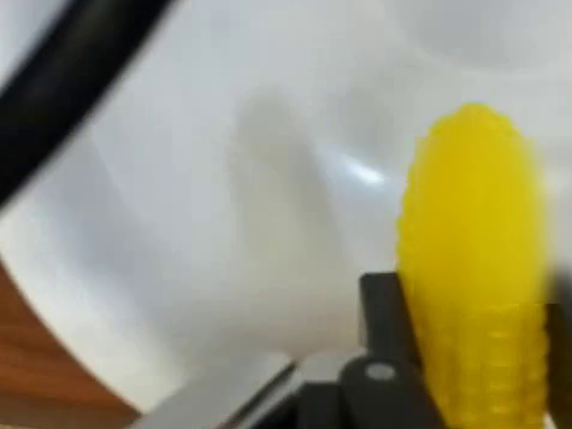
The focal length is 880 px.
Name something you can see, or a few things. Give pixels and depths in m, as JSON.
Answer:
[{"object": "yellow cob", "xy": [473, 201], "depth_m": 0.157}, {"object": "white dish", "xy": [169, 184], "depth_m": 0.178}]

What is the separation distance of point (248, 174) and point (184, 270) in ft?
0.093

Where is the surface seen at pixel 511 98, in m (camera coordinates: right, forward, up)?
(0.053, 0.206, 0.027)

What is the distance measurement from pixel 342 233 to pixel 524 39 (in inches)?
2.40

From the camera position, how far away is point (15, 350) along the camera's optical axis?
26.1cm

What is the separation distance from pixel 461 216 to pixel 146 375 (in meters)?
0.064

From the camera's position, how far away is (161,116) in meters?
0.180

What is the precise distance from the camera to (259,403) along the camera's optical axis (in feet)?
0.383

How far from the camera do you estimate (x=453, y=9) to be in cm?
19.9

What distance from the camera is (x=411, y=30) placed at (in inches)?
7.91

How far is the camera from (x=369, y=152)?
206 mm

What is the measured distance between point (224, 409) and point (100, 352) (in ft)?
0.170

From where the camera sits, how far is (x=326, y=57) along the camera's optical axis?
19.9 centimetres

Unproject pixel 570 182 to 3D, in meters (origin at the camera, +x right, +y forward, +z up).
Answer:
(0.067, 0.205, 0.007)

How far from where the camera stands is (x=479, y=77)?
205 millimetres

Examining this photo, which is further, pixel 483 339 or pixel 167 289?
pixel 167 289
